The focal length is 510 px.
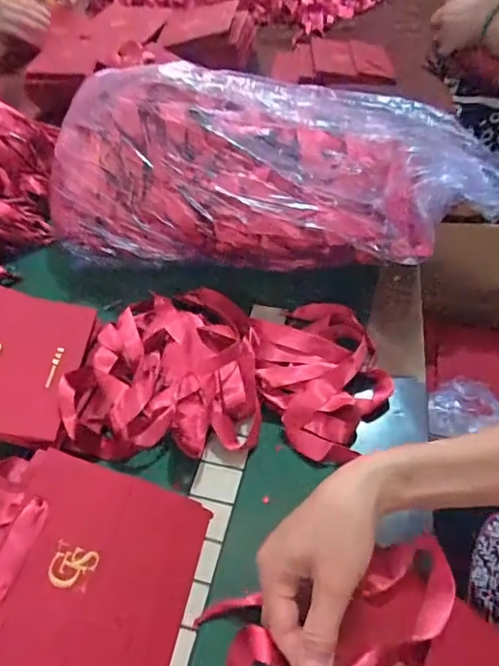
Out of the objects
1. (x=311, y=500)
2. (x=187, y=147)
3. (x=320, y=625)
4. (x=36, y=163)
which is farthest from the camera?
(x=36, y=163)

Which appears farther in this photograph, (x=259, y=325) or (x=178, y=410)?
(x=259, y=325)

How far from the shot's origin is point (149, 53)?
766 millimetres

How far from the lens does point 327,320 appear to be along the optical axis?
1.687ft

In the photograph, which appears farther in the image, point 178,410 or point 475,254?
point 475,254

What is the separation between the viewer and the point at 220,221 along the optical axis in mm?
491

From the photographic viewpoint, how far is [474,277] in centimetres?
79.6

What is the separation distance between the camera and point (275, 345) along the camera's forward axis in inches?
19.74

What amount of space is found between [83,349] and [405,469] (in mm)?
308

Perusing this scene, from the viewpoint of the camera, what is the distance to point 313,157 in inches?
19.26

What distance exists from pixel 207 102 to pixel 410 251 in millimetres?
241

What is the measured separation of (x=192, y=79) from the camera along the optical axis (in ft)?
1.648

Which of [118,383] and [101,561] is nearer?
[101,561]

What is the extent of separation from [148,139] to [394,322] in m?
0.310

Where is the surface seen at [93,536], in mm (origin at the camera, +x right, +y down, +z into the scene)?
(-112, 147, 374)

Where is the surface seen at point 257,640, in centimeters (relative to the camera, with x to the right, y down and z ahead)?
(0.5, 19.3, 32.5)

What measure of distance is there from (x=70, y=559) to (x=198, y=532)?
97 millimetres

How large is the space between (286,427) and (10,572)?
0.232m

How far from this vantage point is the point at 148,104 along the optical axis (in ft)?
1.596

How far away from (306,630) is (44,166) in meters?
0.627

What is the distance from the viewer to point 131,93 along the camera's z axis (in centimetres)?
49.6

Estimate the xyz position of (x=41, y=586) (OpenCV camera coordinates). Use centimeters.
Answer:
(-13.8, 16.8, 34.7)

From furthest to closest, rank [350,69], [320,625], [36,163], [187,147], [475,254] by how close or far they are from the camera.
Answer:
[350,69]
[475,254]
[36,163]
[187,147]
[320,625]
